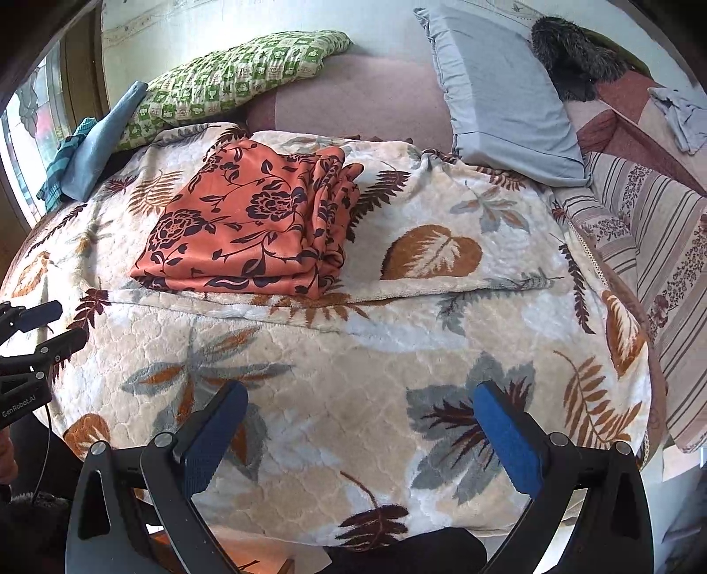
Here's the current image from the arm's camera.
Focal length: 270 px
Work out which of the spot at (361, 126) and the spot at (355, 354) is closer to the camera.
Between the spot at (361, 126) and the spot at (355, 354), the lens is nearest to the spot at (355, 354).
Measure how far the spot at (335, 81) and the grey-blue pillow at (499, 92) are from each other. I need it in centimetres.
The spot at (335, 81) and the grey-blue pillow at (499, 92) are 38.3 cm apart.
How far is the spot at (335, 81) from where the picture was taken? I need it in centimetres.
The range from the camera to the spot at (335, 81) is 49.1 cm.
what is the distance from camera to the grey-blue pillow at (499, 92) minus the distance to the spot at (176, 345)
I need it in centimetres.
Along the optical axis, the grey-blue pillow at (499, 92) is offset behind the spot at (176, 345) by 18.8 cm.
